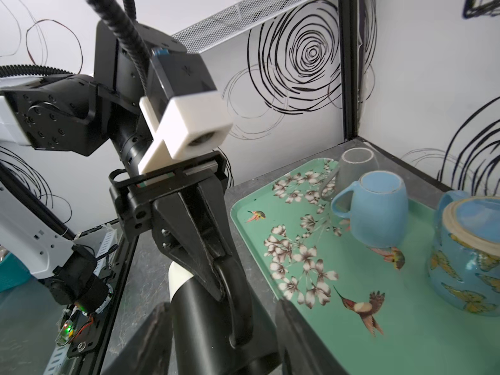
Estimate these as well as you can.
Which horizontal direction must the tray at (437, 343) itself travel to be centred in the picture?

left

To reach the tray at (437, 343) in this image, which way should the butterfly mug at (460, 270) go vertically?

down

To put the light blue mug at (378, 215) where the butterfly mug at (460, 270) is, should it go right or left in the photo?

right

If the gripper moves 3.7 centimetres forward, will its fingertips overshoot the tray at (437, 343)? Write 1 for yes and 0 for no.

0

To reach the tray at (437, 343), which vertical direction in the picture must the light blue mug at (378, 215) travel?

down

